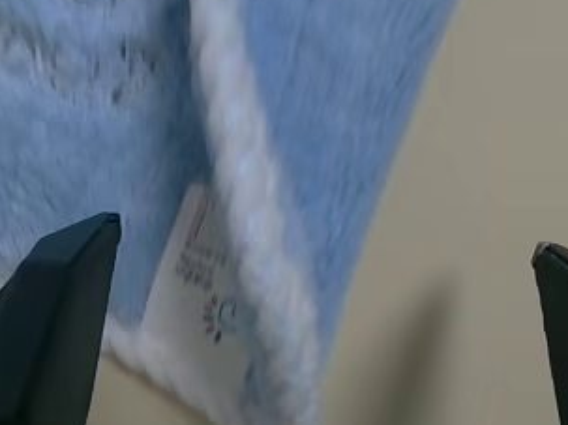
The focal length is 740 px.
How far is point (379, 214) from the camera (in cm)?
15.5
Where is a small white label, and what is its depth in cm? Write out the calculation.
Pixel: (194, 309)
Opposite edges: (195, 184), (195, 364)
Size in pixels = 364 − 184 = 180 px
Actual size ≈ 3.7 cm
Distance = focal length × actual size ÷ size in pixels = 740 × 3.7 ÷ 180 = 15.2 cm
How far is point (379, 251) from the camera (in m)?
0.16
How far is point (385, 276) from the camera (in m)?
0.16
